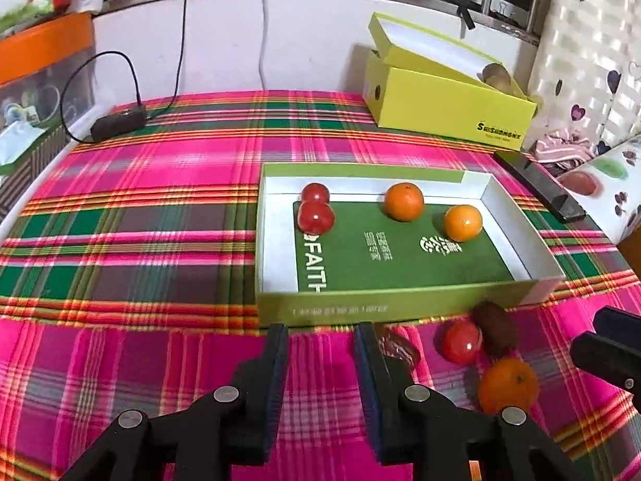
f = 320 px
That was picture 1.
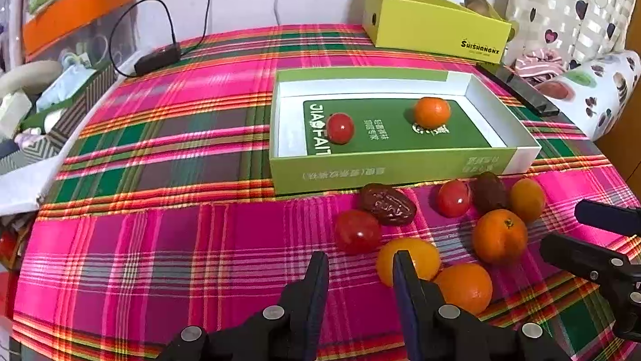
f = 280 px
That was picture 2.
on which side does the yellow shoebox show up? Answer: Right.
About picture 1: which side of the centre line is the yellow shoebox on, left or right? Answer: Right.
